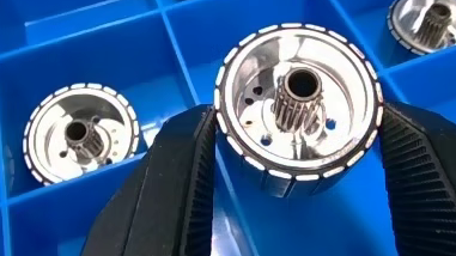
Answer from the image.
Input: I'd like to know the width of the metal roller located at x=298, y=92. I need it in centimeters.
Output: 3.7 cm, roughly.
